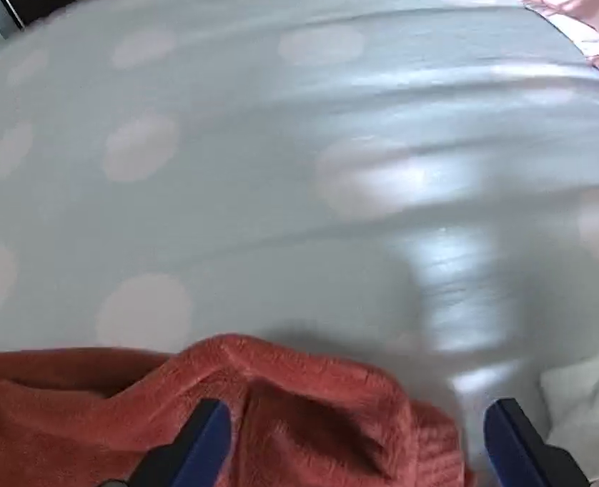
The surface at <182, 159> and the surface at <155, 328>: which is further from the camera?
(A) the surface at <182, 159> (B) the surface at <155, 328>

(A) the surface at <182, 159>

The surface at <560, 185> and the surface at <256, 421>: which is further from the camera?
(A) the surface at <256, 421> (B) the surface at <560, 185>

(B) the surface at <560, 185>

Say the depth of the surface at <527, 106>.
(A) 18cm (B) 32cm

(B) 32cm

What's the distance to the surface at <239, 189> from the camera position?
(A) 15cm (B) 68cm (C) 32cm

(C) 32cm

Guess how far the surface at <262, 120> is from the lens.
(A) 4cm (B) 8cm (C) 16cm (D) 34cm

(D) 34cm

